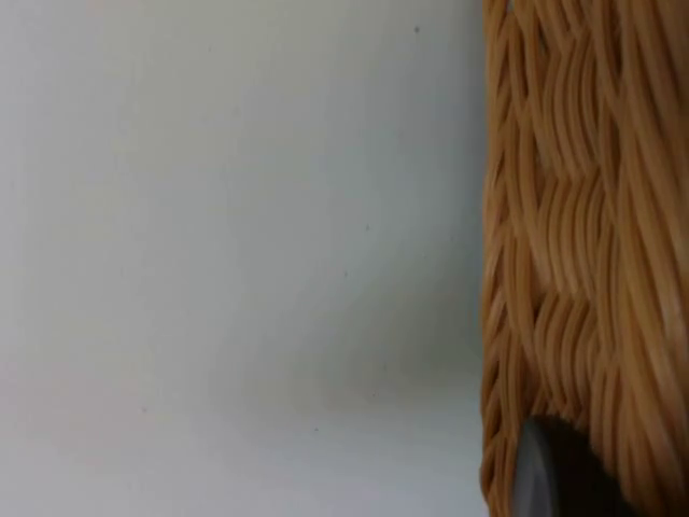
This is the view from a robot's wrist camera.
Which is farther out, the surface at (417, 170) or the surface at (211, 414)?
I think the surface at (417, 170).
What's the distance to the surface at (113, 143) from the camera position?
It's roughly 15.7 cm from the lens.
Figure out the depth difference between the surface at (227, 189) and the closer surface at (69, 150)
Roughly 2.4 cm.
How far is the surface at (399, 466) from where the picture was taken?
I'd estimate 22.4 cm.
